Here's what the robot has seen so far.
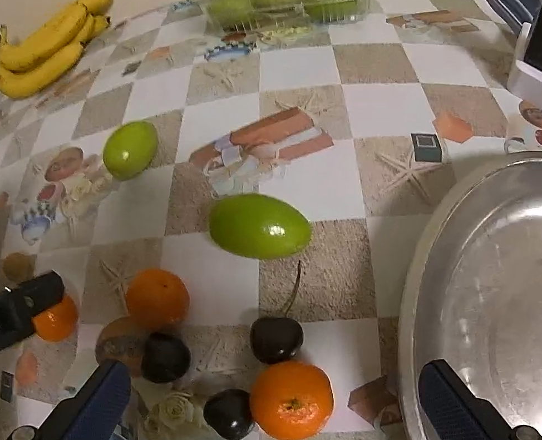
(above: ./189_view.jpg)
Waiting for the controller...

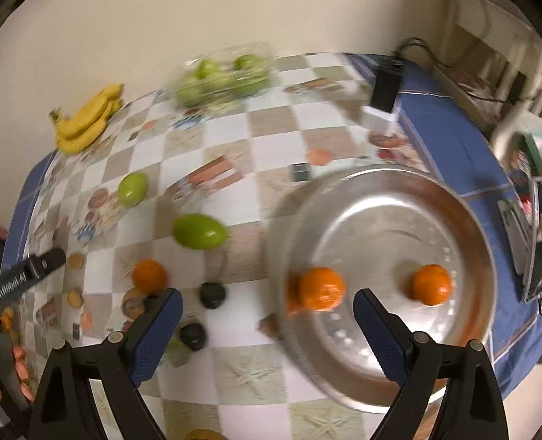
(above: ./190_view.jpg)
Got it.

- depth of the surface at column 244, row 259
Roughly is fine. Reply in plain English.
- The depth of the surface at column 244, row 259 is 9 inches.
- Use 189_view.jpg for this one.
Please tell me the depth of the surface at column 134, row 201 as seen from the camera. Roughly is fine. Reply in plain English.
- The surface at column 134, row 201 sits 10 inches from the camera.
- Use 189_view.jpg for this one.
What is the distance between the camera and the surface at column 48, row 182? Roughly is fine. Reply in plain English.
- The distance from the camera to the surface at column 48, row 182 is 11 inches.
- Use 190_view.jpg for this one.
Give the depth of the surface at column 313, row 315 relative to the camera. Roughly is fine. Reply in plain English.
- The surface at column 313, row 315 is at a depth of 7 inches.
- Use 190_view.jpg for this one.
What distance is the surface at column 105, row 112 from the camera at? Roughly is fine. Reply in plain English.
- The scene depth at the surface at column 105, row 112 is 14 inches.
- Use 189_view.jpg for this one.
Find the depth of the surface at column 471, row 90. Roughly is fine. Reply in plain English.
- In camera coordinates, the surface at column 471, row 90 has a depth of 9 inches.
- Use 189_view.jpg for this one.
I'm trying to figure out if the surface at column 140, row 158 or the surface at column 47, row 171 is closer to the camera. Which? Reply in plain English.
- Of the two, the surface at column 140, row 158 and the surface at column 47, row 171, the one nearest the camera is the surface at column 140, row 158.
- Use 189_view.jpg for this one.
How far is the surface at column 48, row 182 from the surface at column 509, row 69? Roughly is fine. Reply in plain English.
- Between the surface at column 48, row 182 and the surface at column 509, row 69, the distance is 18 inches.
